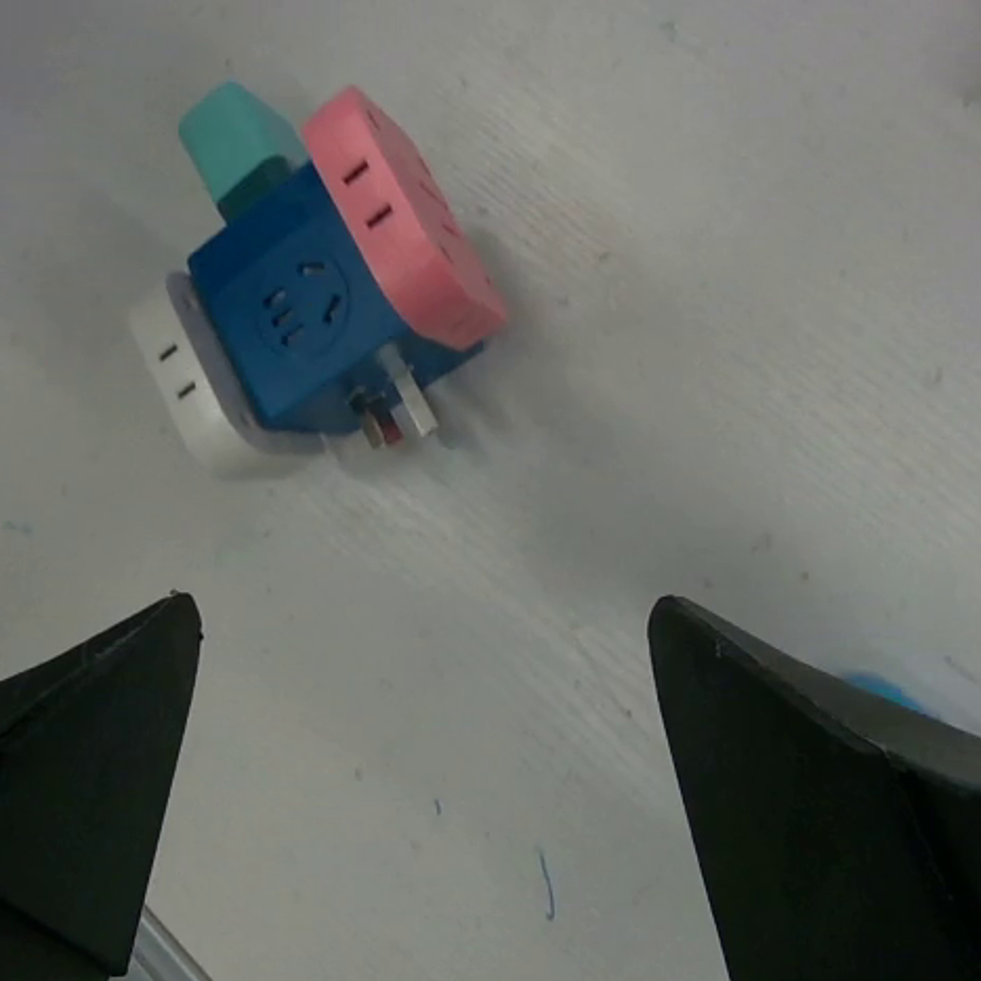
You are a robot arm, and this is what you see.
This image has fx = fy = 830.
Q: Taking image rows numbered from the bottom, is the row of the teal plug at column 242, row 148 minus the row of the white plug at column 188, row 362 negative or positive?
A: Positive
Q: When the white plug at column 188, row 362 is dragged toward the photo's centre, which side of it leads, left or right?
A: Right
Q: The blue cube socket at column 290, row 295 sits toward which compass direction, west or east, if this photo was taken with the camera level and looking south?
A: East
